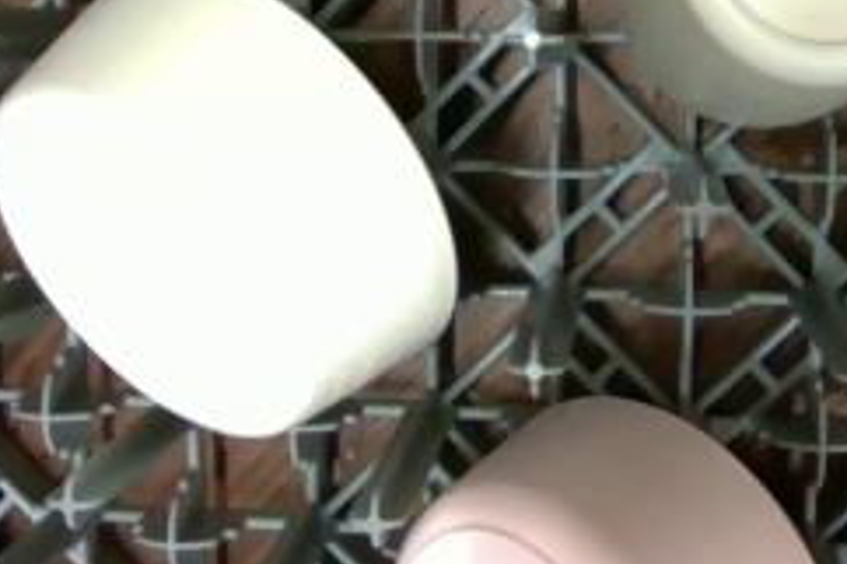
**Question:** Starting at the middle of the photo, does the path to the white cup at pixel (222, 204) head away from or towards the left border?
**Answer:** Towards.

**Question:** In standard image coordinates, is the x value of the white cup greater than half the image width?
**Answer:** No.

